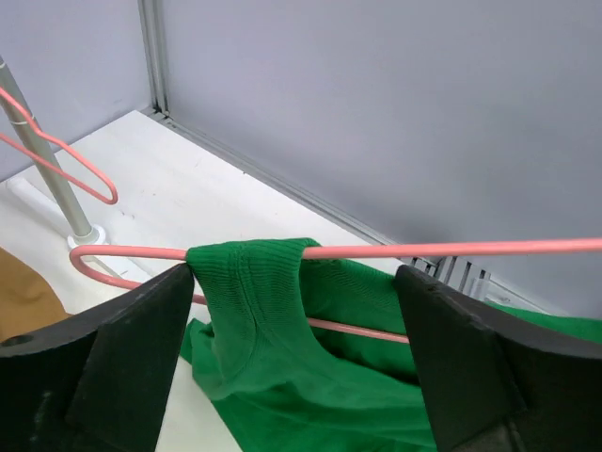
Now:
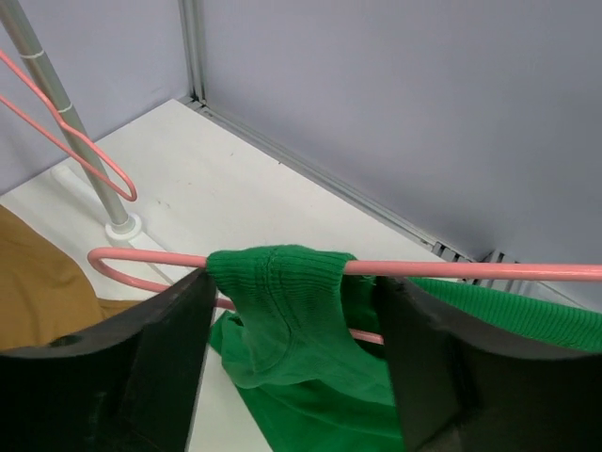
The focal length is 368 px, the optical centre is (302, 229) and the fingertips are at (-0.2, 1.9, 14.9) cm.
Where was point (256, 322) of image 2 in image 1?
[226, 318]
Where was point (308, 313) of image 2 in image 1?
[272, 301]
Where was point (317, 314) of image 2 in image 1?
[280, 302]
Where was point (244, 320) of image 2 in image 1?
[215, 319]
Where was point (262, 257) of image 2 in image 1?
[236, 246]
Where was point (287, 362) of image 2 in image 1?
[253, 362]
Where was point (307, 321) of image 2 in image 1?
[271, 312]
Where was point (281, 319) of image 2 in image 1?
[248, 311]
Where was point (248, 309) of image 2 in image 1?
[219, 302]
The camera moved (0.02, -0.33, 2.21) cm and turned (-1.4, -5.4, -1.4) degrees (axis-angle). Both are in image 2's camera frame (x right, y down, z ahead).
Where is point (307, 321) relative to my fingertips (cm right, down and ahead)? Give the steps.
Match in image 1: (271, 312)
Lens distortion: small
Without the rotation = (271, 312) rotated by (1.4, 5.4, 1.4) degrees = (304, 302)
Shift in y = 302 - 321 = -19 px
Pixels from centre = 302 - 229 = 73 px
Depth = (focal length * move down - pixels from centre * move ahead) / shift = (368 * (-0.33) - 73 * 2.21) / (-19) = (-121.44 - 161.33) / (-19) = -282.77 / (-19) = 14.9 cm
Right of the camera = (x - centre x) * depth / focal length = (307 - 302) * 14.9 / 368 = 0.2 cm
Down from the camera = (y - centre y) * depth / focal length = (321 - 229) * 14.9 / 368 = 3.7 cm
Offset = (right, down, depth) - fingertips = (0.2, 3.7, 14.9) - (-0.2, 1.9, 14.9) = (0.4, 1.8, 0.0) cm
Between the fingers? maybe
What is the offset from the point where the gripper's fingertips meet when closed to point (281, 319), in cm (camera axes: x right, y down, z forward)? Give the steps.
Match in image 1: (248, 311)
Lens distortion: small
Without the rotation = (248, 311) rotated by (1.4, 5.4, 1.4) degrees = (281, 300)
Shift in y = 300 - 319 = -19 px
Pixels from centre = 300 - 229 = 71 px
Depth = (focal length * move down - pixels from centre * move ahead) / shift = (368 * (-0.33) - 71 * 2.21) / (-19) = (-121.44 - 156.91) / (-19) = -278.35 / (-19) = 14.7 cm
Right of the camera = (x - centre x) * depth / focal length = (281 - 302) * 14.7 / 368 = -0.8 cm
Down from the camera = (y - centre y) * depth / focal length = (319 - 229) * 14.7 / 368 = 3.6 cm
Offset = (right, down, depth) - fingertips = (-0.8, 3.6, 14.7) - (-0.2, 1.9, 14.9) = (-0.6, 1.7, -0.2) cm
Between the fingers? yes
